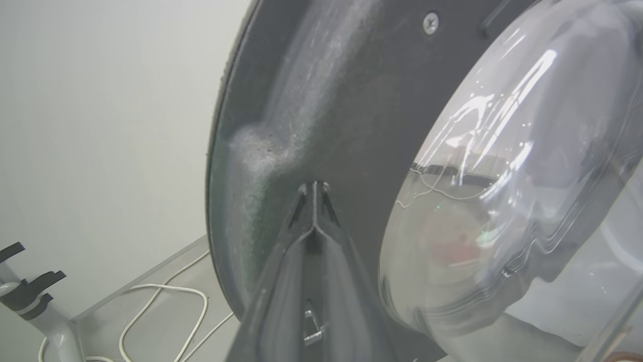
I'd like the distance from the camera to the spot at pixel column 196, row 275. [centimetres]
78.3

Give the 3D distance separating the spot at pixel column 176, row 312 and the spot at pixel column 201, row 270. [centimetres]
14.4

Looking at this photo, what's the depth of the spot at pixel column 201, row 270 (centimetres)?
79.6

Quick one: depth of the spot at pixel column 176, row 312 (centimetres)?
67.1

